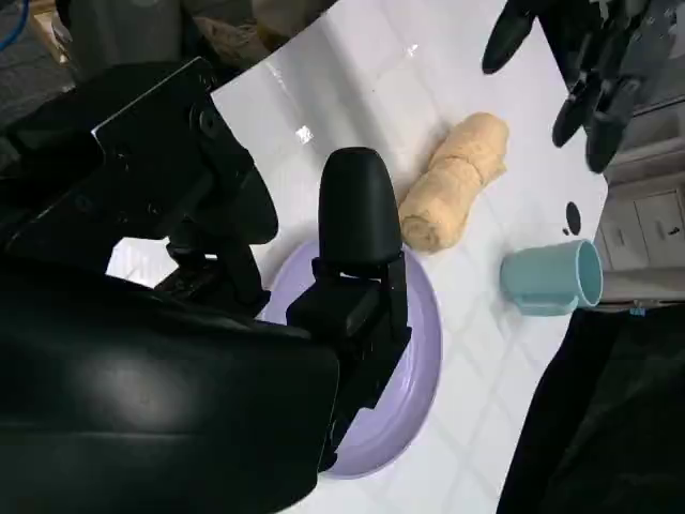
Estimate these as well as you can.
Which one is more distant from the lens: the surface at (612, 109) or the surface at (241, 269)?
the surface at (612, 109)

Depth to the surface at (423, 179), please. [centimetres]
about 46.1 centimetres

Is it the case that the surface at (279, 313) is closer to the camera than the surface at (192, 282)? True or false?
false

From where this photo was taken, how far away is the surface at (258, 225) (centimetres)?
about 12.1 centimetres

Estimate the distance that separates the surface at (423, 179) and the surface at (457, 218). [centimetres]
about 6.0 centimetres

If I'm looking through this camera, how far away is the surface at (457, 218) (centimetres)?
about 43.8 centimetres

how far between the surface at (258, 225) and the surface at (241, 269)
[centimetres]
about 1.4 centimetres

